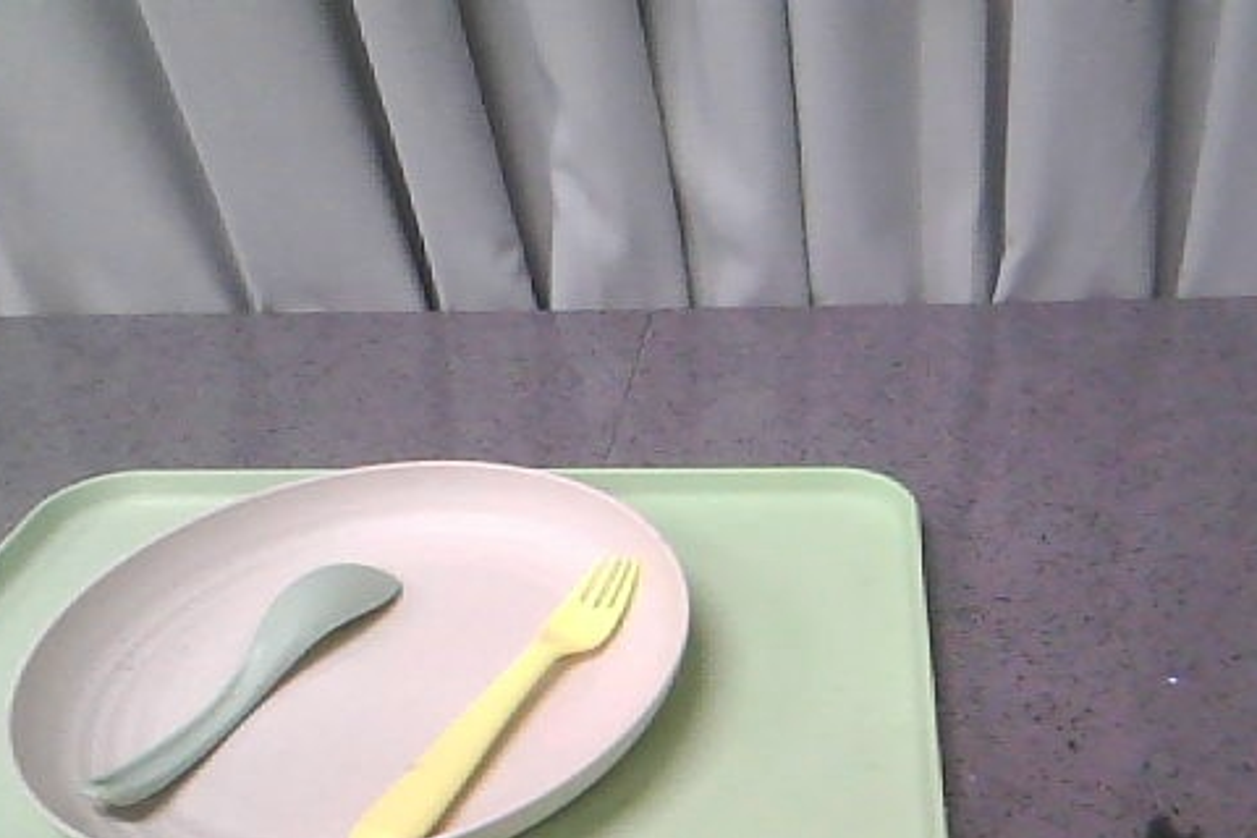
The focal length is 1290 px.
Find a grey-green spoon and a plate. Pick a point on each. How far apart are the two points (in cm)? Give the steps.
Grey-green spoon: pixel (331, 595), depth ~ 47.8 cm
Plate: pixel (488, 543), depth ~ 51.7 cm
Gap across the image ~ 5.4 cm
Depth gap = 51.7 - 47.8 = 3.9 cm
Straight-line distance = sqrt(gap across the image**2 + depth gap**2) = sqrt(5.4**2 + 3.9**2) = 6.7 cm
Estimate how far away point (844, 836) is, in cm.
39.3
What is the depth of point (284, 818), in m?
0.407
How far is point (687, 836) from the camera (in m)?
0.396
